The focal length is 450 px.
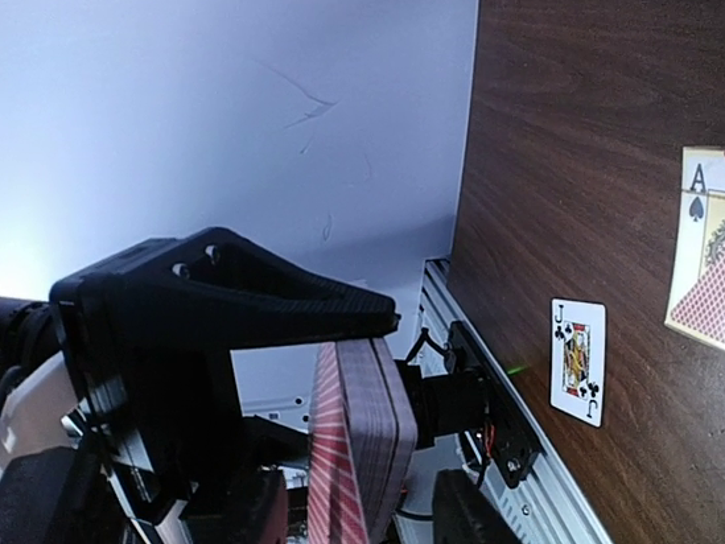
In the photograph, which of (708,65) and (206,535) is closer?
(206,535)

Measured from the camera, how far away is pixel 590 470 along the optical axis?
0.923 ft

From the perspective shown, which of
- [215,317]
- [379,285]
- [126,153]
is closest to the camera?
[215,317]

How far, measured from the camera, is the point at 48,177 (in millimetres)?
450

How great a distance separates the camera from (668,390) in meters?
0.213

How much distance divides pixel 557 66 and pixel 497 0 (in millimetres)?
121

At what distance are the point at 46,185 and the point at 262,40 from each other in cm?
32.1

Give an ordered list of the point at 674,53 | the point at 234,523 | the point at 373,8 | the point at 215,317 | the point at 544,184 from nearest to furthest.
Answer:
1. the point at 234,523
2. the point at 215,317
3. the point at 674,53
4. the point at 544,184
5. the point at 373,8

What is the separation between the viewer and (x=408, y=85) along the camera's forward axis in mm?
473

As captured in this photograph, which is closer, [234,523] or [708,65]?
[234,523]

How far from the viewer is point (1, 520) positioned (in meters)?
0.064

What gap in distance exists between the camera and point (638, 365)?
0.240 m

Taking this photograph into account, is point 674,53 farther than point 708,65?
Yes

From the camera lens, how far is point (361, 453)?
88mm

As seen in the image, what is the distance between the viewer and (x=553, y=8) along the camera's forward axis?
279 mm

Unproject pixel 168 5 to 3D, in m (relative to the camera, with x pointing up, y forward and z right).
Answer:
(0.280, 0.385, -0.205)

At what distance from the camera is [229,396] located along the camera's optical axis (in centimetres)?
18.3

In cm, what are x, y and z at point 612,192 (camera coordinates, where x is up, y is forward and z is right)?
(5.0, 25.6, 16.2)

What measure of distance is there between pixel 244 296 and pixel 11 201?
1.797 ft

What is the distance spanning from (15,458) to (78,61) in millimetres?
470

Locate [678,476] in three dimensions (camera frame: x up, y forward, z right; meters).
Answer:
(-0.121, 0.199, 0.184)

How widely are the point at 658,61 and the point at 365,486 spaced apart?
0.259 m

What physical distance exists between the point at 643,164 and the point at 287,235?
16.47 inches
